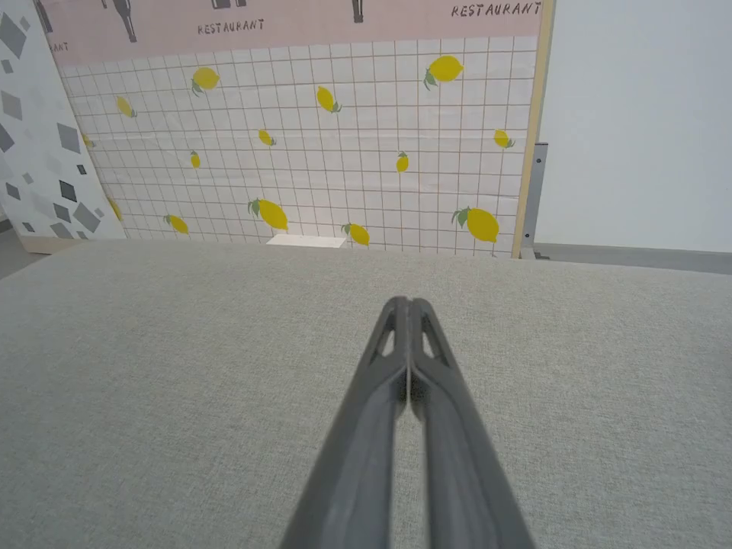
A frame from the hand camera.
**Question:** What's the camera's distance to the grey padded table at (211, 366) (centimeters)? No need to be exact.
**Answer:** roughly 32 centimeters

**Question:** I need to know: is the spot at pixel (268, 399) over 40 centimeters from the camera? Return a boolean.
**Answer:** false

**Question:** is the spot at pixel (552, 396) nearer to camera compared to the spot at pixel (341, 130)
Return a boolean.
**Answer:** true

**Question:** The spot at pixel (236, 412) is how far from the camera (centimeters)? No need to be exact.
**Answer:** roughly 27 centimeters

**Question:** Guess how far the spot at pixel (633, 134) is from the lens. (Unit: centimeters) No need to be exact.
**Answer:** roughly 88 centimeters

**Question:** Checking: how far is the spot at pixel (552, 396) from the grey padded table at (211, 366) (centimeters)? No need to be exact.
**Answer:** roughly 27 centimeters

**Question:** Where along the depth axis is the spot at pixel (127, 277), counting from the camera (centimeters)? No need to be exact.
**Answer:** roughly 48 centimeters

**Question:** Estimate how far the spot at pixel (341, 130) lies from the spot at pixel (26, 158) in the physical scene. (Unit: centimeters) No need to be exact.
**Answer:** roughly 111 centimeters

